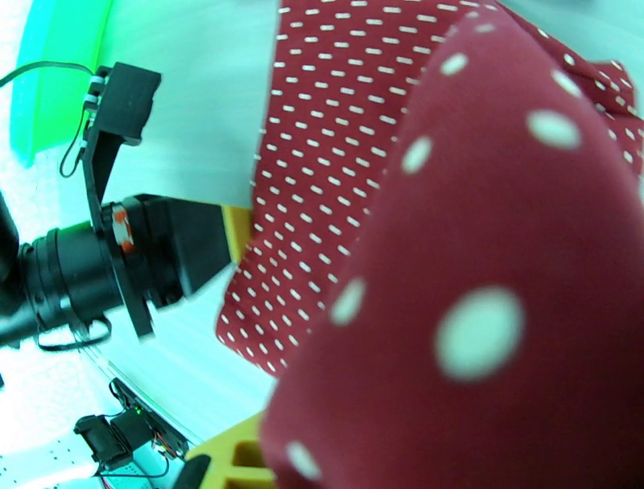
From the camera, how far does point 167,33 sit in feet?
0.760

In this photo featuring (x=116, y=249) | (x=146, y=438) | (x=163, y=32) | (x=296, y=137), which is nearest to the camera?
(x=116, y=249)

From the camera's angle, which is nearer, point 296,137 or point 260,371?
point 296,137

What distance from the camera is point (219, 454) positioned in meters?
0.060

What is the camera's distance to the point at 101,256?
15.2cm

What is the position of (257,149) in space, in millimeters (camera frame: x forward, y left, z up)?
(212, 41, 64)

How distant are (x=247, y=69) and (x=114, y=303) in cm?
17.0

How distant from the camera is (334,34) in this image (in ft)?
0.518

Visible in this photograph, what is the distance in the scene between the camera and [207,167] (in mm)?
239

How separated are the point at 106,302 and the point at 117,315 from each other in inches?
11.59

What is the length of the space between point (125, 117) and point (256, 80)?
9.0 centimetres

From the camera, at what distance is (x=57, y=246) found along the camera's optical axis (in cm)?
14.3

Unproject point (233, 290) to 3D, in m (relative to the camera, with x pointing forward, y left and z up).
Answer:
(0.232, 0.060, -0.029)

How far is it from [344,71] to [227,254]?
12.3 cm

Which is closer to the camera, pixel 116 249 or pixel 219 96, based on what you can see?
pixel 116 249

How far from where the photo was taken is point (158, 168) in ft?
0.888

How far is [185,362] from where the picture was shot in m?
0.325
